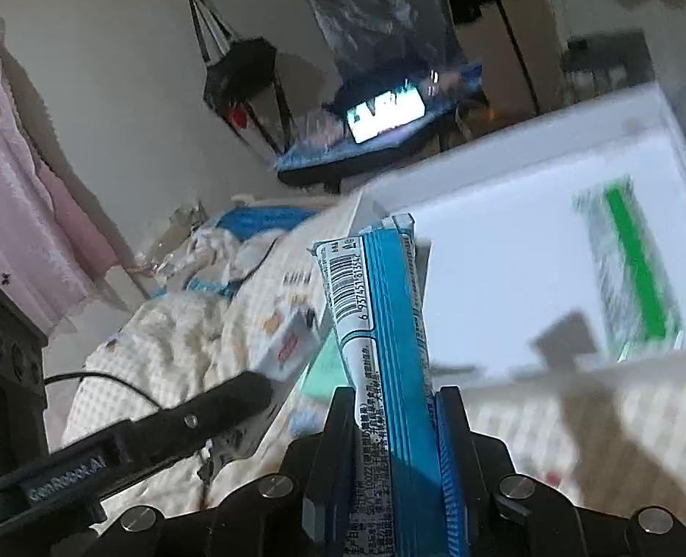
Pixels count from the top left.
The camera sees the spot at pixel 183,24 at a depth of one hundred forty-four centimetres.
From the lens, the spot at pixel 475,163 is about thirty-three centimetres away.
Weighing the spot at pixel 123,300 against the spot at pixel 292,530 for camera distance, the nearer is the spot at pixel 292,530.
